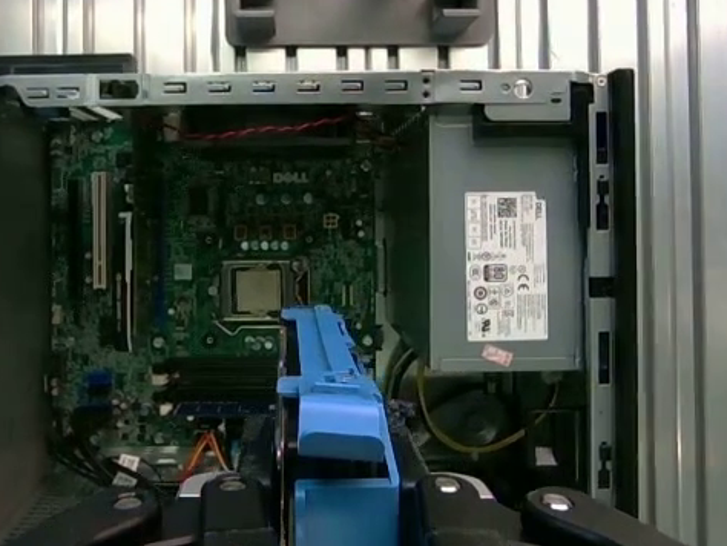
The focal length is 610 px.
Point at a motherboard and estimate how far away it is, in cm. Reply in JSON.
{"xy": [186, 243], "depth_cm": 45.6}
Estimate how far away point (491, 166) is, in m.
0.316
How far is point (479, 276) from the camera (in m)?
0.315
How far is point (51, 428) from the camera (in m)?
0.442
